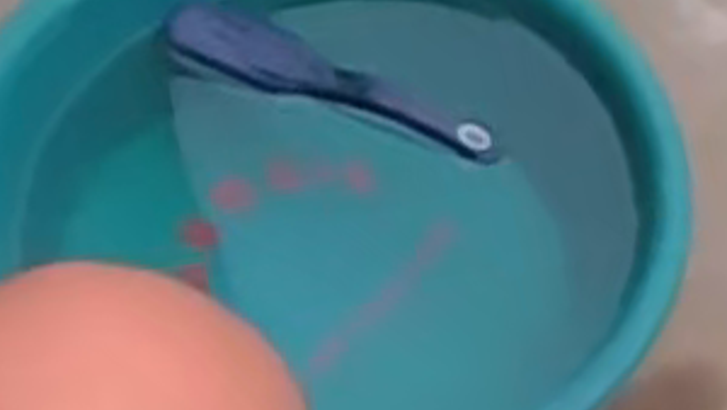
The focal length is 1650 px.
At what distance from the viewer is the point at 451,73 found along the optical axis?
859 mm

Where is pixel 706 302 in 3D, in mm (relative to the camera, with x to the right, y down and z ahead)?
(189, 53, 900)

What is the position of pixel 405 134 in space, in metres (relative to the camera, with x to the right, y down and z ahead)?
(0.022, -0.037, 0.861)

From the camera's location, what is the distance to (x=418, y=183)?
2.845 feet

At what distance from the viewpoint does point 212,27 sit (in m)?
0.900

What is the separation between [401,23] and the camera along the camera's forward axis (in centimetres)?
89.1

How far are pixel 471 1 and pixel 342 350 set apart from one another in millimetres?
195

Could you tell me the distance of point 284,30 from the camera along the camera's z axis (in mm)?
910

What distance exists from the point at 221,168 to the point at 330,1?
0.354 ft

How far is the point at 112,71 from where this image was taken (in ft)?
2.911

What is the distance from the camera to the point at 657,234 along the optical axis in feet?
2.583

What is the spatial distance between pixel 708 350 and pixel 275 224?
243mm

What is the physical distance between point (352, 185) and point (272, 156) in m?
0.046

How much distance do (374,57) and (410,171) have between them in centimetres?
6.6

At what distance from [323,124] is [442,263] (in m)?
0.096

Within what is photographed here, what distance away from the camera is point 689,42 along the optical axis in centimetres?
101.9

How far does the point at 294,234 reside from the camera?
899 mm

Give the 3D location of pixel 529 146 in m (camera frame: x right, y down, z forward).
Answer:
(0.084, -0.030, 0.838)
